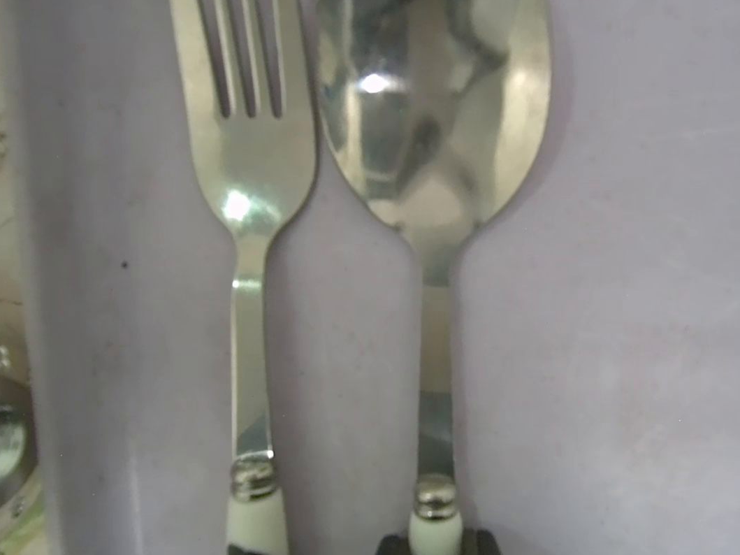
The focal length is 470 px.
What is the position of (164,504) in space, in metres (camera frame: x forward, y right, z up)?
(0.105, -0.042, -0.045)

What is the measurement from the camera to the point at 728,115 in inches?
2.97

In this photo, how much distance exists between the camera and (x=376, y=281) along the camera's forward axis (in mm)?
91

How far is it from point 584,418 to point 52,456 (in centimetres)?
10.1

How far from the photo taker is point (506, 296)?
8.7cm

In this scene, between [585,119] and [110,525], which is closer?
[585,119]

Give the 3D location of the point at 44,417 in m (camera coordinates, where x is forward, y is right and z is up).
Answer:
(0.095, -0.058, -0.024)

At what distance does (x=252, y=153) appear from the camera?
3.57 inches

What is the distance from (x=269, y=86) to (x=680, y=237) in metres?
0.079

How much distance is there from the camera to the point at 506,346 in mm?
87

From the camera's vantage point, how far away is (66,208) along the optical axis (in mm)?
96

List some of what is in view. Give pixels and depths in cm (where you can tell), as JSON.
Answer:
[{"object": "spoon", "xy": [429, 75]}, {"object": "fork", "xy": [247, 169], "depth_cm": 9.1}]

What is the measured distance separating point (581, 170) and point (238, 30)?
0.217ft

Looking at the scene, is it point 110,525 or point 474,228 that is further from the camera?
point 110,525

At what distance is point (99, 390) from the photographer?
4.01 inches

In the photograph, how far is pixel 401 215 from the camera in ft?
0.277

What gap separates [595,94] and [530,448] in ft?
0.208
